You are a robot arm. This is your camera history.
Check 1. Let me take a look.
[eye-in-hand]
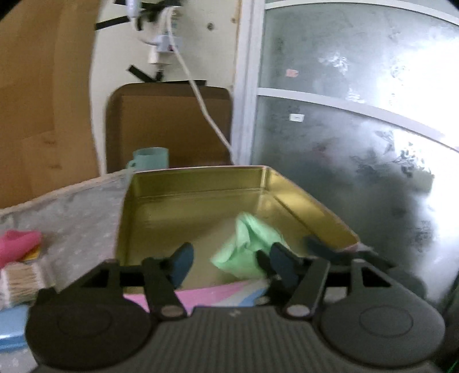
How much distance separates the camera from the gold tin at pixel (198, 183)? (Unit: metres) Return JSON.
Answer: {"result_m": 0.449}
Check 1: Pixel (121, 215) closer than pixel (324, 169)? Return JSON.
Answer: {"result": true}
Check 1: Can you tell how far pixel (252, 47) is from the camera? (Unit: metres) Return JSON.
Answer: {"result_m": 0.492}
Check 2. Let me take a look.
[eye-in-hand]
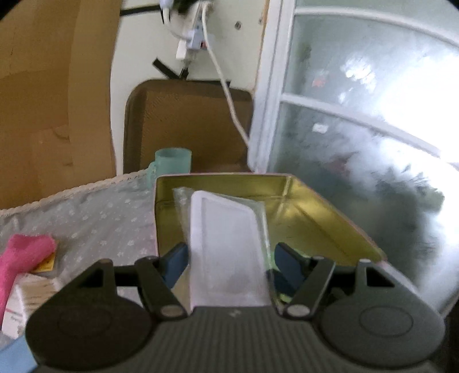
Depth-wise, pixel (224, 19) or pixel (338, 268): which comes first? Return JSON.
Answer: {"result": "pixel (338, 268)"}
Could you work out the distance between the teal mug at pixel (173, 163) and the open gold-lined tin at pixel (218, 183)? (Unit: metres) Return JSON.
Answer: {"result_m": 0.098}
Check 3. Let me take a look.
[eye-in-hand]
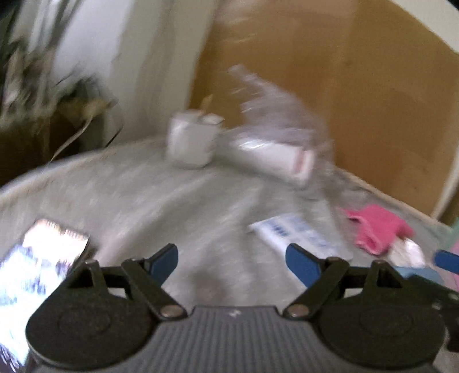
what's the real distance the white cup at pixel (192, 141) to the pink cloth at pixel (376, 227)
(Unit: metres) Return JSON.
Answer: {"result_m": 0.327}
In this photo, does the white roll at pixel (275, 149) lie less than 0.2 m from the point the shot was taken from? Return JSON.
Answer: {"result": false}
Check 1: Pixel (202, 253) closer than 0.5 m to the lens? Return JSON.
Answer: {"result": true}
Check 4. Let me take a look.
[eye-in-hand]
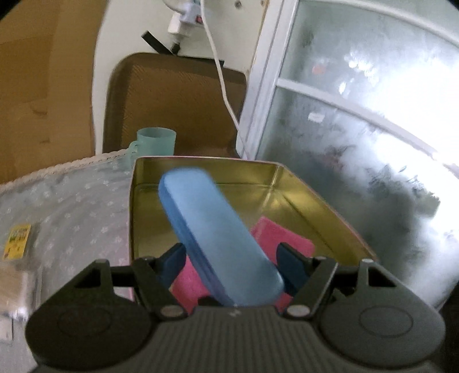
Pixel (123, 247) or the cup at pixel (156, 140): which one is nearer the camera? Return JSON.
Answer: {"result": "pixel (123, 247)"}
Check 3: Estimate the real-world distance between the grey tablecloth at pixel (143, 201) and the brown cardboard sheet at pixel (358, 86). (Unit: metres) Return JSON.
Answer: {"result_m": 0.468}
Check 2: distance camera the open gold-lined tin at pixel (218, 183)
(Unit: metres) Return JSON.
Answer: {"result_m": 0.431}
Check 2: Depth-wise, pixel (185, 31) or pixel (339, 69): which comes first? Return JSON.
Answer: {"result": "pixel (185, 31)"}
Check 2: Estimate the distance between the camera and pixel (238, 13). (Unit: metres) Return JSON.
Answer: {"result_m": 0.406}
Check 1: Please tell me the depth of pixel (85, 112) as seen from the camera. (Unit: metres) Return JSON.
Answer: {"result_m": 0.338}
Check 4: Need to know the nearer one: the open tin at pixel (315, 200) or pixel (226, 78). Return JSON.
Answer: {"result": "open tin at pixel (315, 200)"}
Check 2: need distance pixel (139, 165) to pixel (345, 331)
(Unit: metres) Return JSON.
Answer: {"result_m": 0.455}
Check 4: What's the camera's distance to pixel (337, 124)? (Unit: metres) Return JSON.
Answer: {"result_m": 0.419}
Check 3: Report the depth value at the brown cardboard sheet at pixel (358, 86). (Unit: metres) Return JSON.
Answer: {"result_m": 0.364}
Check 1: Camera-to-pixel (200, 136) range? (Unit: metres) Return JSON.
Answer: {"result_m": 0.542}
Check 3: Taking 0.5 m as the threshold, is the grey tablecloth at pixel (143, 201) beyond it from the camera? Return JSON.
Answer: {"result": false}
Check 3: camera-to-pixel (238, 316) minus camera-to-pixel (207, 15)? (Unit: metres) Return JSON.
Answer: {"result_m": -0.341}
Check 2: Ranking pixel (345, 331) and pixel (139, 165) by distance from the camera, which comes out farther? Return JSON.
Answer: {"result": "pixel (139, 165)"}
